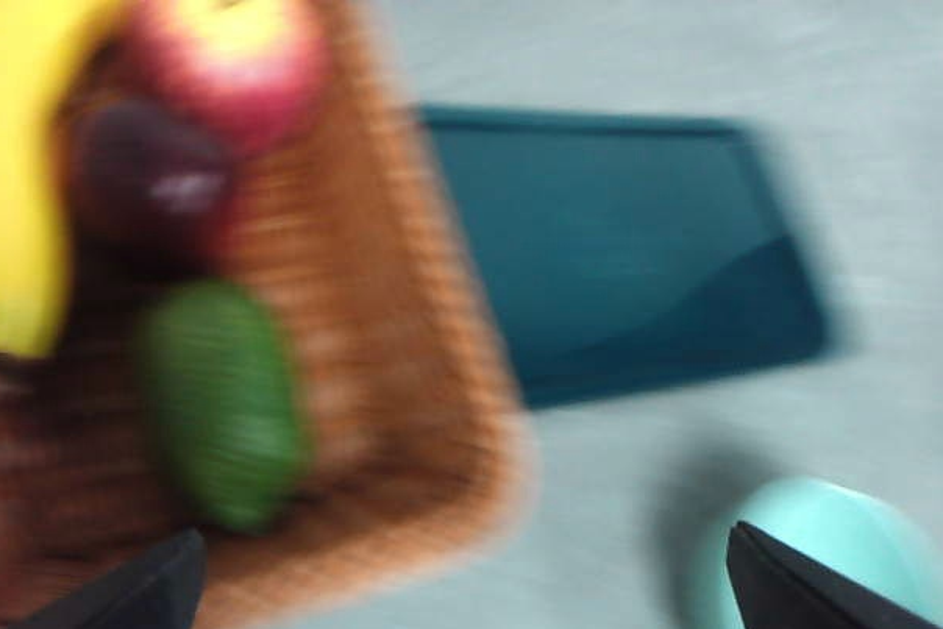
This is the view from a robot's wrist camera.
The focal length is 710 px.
Which way, left or right, would I slide the gripper in a photo edit to move it away from the banana at pixel (x=25, y=47)?
(A) right (B) left
(A) right
If the image were mistakenly rotated 180 degrees, which side of centre would the banana at pixel (x=25, y=47) land on, left or right?
(A) right (B) left
(A) right
